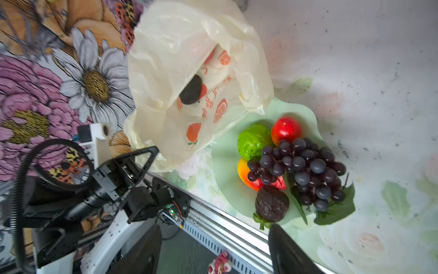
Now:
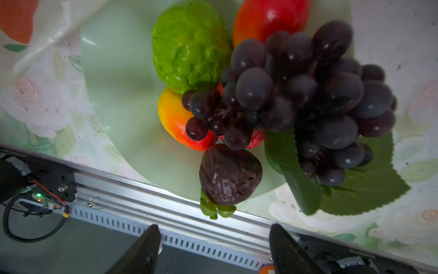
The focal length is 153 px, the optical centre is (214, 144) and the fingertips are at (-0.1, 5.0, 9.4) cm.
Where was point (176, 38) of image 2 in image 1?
[246, 141]
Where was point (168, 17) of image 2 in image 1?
[243, 134]
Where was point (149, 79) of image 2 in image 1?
[234, 154]
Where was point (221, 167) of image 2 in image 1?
[263, 195]
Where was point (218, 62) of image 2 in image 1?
[262, 148]
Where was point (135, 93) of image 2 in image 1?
[228, 160]
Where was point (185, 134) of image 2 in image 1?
[247, 179]
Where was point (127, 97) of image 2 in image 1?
[225, 161]
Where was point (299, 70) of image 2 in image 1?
[287, 154]
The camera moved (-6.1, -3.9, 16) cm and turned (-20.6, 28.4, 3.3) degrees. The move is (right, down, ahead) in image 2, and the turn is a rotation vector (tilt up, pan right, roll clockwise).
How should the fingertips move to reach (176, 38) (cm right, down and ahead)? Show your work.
In image 1: (246, 141)
Lens distortion: small, but non-square pixels can throw off triangulation
Depth: about 11.2 cm
Right of the camera: about -2.8 cm
Down from the camera: about -7.3 cm
From the fingertips = (right, down, depth) - fingertips = (-2.8, -7.3, 11.2) - (-0.1, 5.0, 9.4) = (-2.7, -12.3, 1.8) cm
Would closing now pinch that exact spot? no
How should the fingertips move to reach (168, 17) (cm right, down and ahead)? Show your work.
In image 1: (243, 134)
Lens distortion: small, but non-square pixels can throw off triangulation
Depth: about 11.2 cm
Right of the camera: about -3.4 cm
Down from the camera: about -8.7 cm
From the fingertips = (right, down, depth) - fingertips = (-3.4, -8.7, 11.2) - (-0.1, 5.0, 9.4) = (-3.3, -13.7, 1.8) cm
Would closing now pinch that exact spot? no
